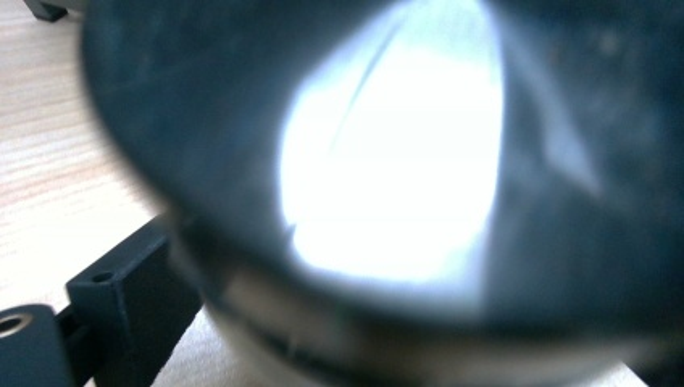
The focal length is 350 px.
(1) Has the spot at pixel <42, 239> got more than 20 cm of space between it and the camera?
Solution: no
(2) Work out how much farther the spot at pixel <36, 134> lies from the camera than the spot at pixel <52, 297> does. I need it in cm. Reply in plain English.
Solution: Just about 6.7 cm.
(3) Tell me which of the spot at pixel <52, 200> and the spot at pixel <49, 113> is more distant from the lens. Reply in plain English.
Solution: The spot at pixel <49, 113>, by depth.
